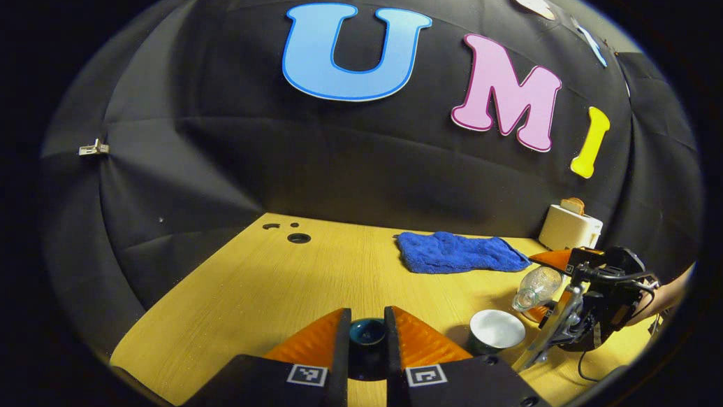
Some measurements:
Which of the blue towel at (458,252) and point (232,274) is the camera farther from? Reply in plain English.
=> That's the blue towel at (458,252).
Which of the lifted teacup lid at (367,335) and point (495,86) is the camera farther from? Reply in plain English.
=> That's point (495,86).
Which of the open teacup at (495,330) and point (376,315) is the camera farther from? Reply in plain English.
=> That's point (376,315).
